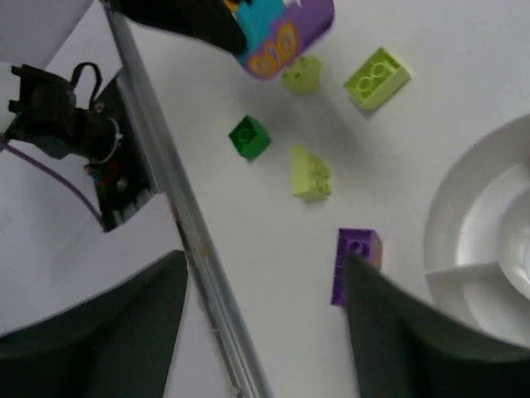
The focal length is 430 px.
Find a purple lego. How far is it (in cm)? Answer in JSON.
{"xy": [307, 19], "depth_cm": 23.4}
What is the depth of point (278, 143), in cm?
44.2
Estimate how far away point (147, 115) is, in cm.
58.7
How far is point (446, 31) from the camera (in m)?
0.36
